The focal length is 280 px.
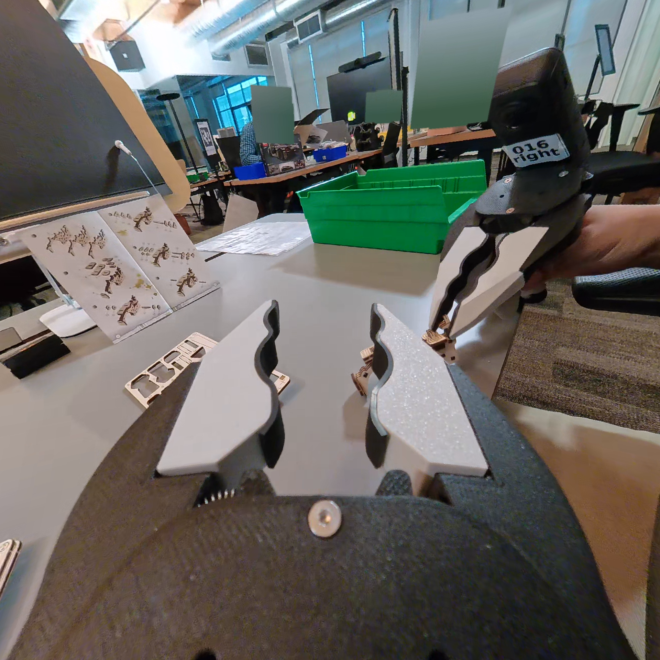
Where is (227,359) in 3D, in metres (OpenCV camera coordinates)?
(-0.034, 0.010, 0.093)

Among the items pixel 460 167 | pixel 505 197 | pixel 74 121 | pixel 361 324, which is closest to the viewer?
pixel 505 197

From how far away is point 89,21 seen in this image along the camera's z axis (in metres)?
3.678

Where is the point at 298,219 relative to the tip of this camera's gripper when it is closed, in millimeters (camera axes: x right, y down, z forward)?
(-90, -301, 640)

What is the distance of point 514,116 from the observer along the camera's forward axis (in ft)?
0.629

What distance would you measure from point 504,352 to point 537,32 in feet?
23.838

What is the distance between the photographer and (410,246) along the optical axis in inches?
18.15

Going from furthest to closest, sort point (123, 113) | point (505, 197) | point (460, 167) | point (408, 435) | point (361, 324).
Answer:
1. point (460, 167)
2. point (123, 113)
3. point (361, 324)
4. point (505, 197)
5. point (408, 435)

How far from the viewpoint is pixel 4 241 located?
322 millimetres

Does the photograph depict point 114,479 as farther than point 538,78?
No

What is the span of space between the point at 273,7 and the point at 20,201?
7.010 m

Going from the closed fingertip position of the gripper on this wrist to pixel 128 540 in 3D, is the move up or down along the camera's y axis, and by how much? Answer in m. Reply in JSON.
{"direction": "down", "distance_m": 0.053}

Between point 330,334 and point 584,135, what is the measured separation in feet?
0.862

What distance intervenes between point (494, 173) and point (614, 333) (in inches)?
72.75

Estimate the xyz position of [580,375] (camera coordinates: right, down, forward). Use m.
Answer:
(0.986, 0.181, 1.091)

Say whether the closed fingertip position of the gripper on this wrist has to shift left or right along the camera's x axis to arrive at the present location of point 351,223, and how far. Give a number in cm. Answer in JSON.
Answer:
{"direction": "right", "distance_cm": 3.9}

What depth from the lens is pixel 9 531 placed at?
0.184 m

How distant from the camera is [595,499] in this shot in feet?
0.675

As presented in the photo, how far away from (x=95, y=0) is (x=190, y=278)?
5.444m

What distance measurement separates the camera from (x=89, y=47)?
4.470m

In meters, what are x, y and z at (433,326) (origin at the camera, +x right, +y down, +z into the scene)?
(0.083, -0.003, 0.220)

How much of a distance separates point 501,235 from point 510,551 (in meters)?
0.259

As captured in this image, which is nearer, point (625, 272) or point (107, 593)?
point (107, 593)

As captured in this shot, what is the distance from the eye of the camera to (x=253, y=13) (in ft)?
16.311

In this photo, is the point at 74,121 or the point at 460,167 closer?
the point at 74,121

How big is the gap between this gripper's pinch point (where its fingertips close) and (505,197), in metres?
0.195

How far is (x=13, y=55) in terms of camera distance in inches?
14.18
